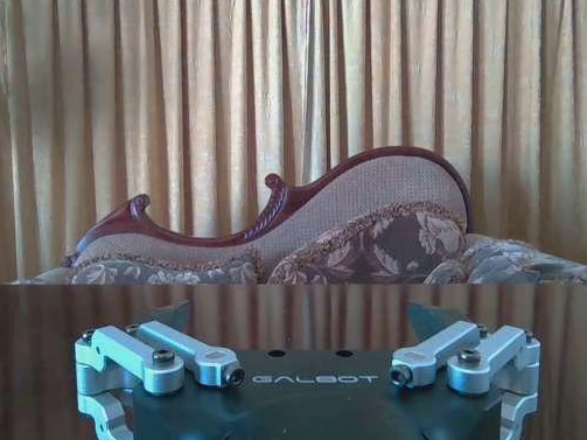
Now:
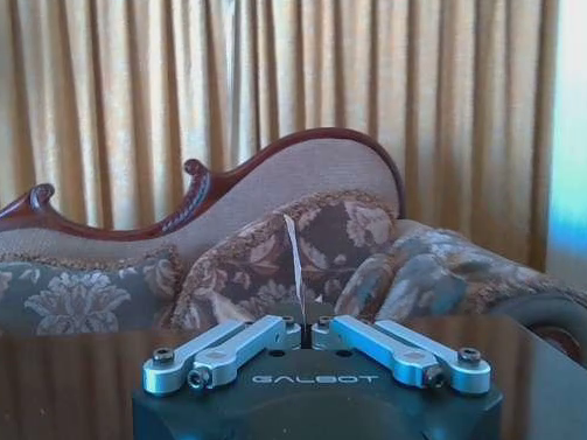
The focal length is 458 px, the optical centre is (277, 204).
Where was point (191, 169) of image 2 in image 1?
[272, 183]
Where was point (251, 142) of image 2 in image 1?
[322, 162]
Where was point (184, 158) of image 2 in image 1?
[262, 175]
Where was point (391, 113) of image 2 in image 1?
[457, 136]
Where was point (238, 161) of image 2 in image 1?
[311, 179]
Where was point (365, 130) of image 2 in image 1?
[433, 149]
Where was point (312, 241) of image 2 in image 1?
[385, 248]
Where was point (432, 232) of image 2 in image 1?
[502, 242]
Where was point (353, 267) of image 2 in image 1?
[424, 274]
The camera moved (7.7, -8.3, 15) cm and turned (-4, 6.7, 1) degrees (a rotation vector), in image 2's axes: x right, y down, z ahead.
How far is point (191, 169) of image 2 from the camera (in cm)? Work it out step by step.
Same point in image 1: (272, 183)
Lens distortion: small
With the camera's turn undone = (272, 183) rotated by (4, -6.7, -1) degrees = (217, 151)
Parallax in x = 217 - 191 = 26 px
Pixels from centre = 217 - 277 = -60 px
Depth = (focal length * move right - pixels from centre * move ahead) / parallax = (458 * 7.7 - (-60) * 15) / 26 = (3526.6 - (-900)) / 26 = 4426.6 / 26 = 170.3 cm
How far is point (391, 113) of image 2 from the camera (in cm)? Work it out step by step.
Same point in image 1: (457, 136)
Lens distortion: small
With the camera's turn undone = (457, 136) rotated by (4, -6.7, -1) degrees = (398, 103)
Parallax in y = 103 - 113 = -10 px
Pixels from centre = 103 - 204 = -101 px
Depth = (focal length * move down - pixels from centre * move ahead) / parallax = (458 * (-8.3) - (-101) * 15) / (-10) = (-3801.4 - (-1515)) / (-10) = -2286.4 / (-10) = 228.6 cm
